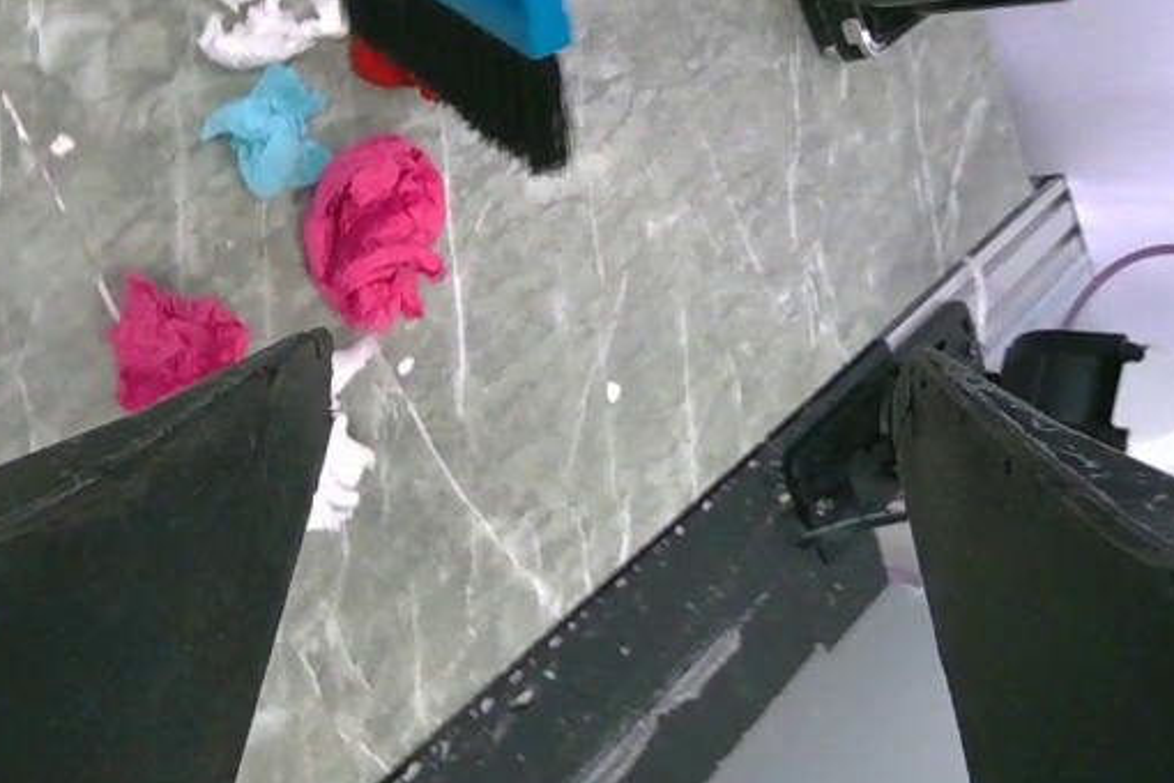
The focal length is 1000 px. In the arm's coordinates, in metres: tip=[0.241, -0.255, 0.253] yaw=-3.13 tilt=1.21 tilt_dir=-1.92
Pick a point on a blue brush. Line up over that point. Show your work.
Blue brush: pixel (468, 24)
Where the gripper would land: (132, 385)
Gap right in the image ≈ 0.004 m
Gap up in the image ≈ 0.069 m
Image right, in the arm's axes = (cos(yaw), sin(yaw)) = (cos(-3.13), sin(-3.13)) = (-1.000, -0.012)
Image up, in the arm's axes = (-sin(yaw), cos(yaw)) = (0.012, -1.000)
Move = gap right × image right + gap up × image up = 0.004 × (-1.000, -0.012) + 0.069 × (0.012, -1.000) = (-0.003, -0.069) m
Target = tip + move = (0.241, -0.255) + (-0.003, -0.069) = (0.238, -0.324) m
Length of the move = √((-0.003)² + (-0.069)²) = 0.069 m
Lined up before the move (within 0.02 m)? 0.069 ≥ 0.02, so no
